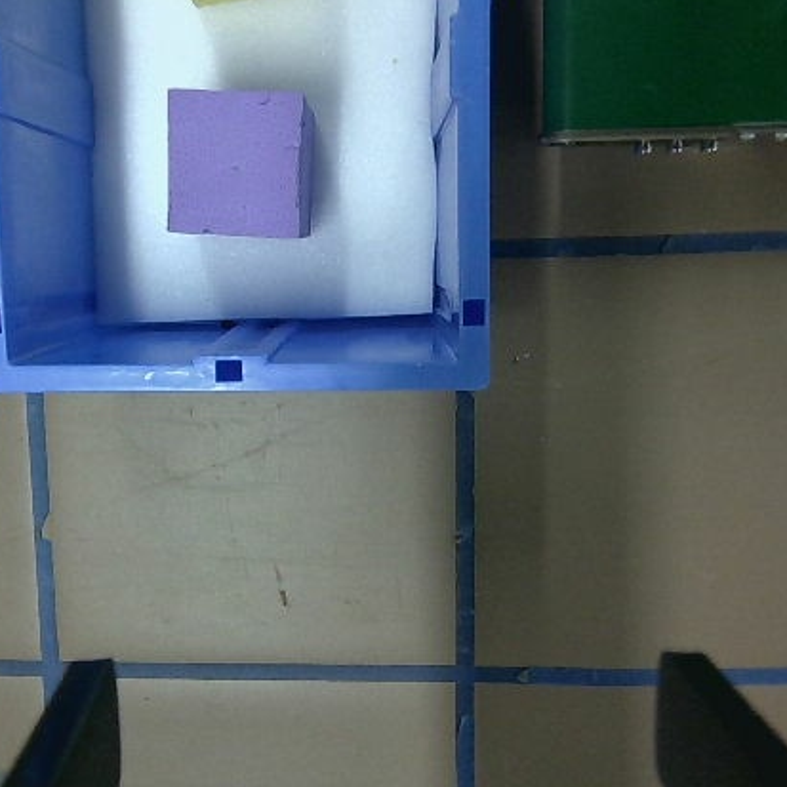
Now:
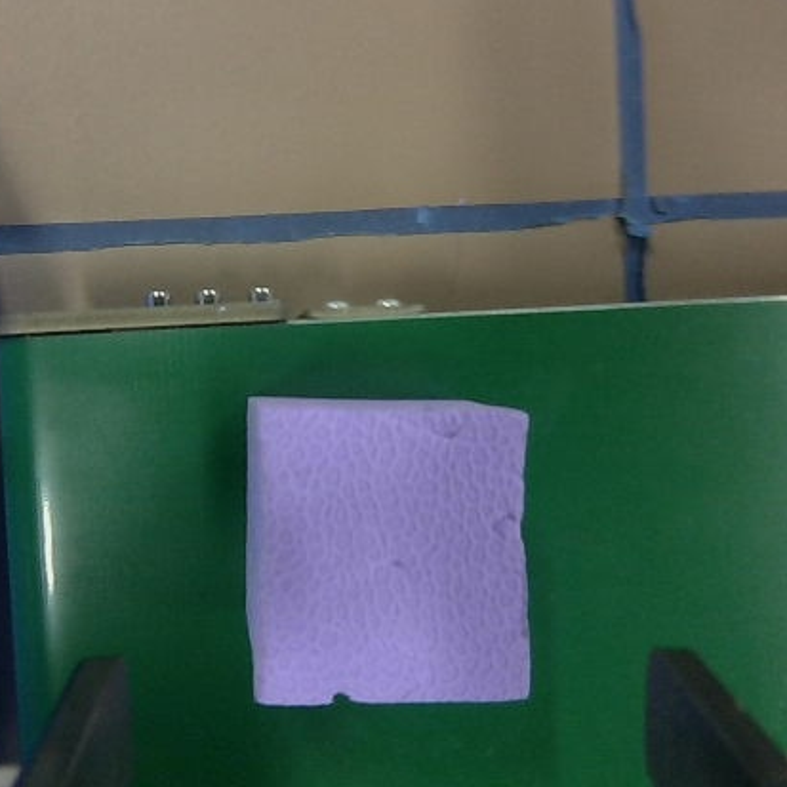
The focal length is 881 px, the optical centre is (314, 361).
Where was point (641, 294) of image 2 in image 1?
out of view
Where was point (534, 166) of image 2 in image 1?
out of view
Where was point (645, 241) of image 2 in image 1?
out of view
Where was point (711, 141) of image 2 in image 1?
out of view
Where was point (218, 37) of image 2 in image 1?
out of view
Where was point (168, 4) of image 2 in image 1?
out of view
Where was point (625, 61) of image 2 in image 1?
out of view
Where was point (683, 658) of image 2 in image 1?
on the gripper
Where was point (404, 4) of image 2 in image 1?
out of view
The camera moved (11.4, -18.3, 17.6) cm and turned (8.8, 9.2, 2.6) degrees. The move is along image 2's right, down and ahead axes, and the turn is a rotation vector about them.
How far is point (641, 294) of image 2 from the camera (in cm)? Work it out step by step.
Same point in image 1: out of view, so can't triangulate
Depth ≈ 31.2 cm
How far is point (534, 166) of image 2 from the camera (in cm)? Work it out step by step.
Same point in image 1: out of view, so can't triangulate
Depth ≈ 30.9 cm
